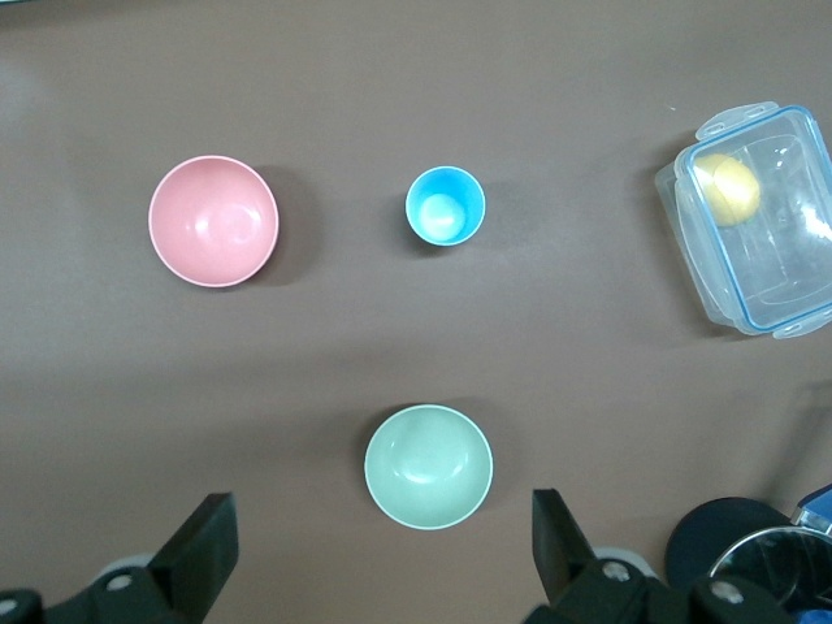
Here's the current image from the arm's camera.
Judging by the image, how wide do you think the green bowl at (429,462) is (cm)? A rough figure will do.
About 14 cm

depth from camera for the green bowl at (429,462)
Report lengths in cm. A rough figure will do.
About 58 cm

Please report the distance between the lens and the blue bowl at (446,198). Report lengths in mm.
About 558 mm

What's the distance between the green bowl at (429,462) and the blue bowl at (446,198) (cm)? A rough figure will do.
About 30 cm

